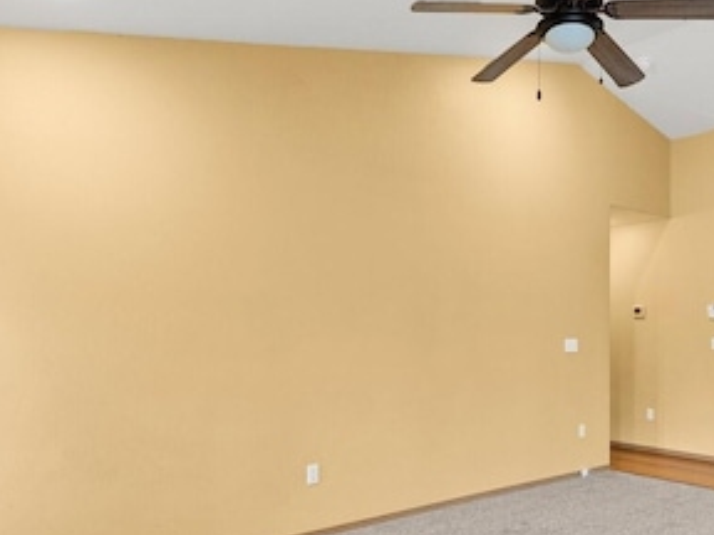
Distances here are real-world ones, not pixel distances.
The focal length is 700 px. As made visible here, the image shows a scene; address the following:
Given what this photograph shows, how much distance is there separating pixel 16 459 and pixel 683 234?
5296mm

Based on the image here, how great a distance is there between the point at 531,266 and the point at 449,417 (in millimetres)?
1321

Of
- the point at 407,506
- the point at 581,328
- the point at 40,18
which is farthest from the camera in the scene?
the point at 581,328

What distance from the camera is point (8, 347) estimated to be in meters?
3.65

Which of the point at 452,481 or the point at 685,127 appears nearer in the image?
the point at 452,481

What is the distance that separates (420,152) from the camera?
15.7 ft

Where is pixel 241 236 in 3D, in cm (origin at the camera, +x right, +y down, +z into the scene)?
(-59, -16, 416)

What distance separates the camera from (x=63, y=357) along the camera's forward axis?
3.74 meters

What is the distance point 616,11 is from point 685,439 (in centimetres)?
452

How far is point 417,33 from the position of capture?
433 cm

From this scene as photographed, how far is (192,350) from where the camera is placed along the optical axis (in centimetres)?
399

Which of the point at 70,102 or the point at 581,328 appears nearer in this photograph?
the point at 70,102

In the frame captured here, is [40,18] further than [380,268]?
No

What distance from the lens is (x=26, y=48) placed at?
3789 millimetres

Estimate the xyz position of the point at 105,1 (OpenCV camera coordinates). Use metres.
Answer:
(-1.05, -1.16, 3.52)

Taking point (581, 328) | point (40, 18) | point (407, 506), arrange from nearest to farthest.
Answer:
point (40, 18)
point (407, 506)
point (581, 328)

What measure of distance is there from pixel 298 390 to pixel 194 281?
0.84 meters

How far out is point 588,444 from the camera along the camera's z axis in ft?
17.6

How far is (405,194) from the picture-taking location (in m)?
4.70

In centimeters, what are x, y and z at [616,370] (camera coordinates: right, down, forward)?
(264, 104, 671)

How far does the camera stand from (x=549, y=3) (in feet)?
9.39

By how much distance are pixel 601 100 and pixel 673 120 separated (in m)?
0.78

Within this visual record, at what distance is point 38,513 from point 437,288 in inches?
99.7
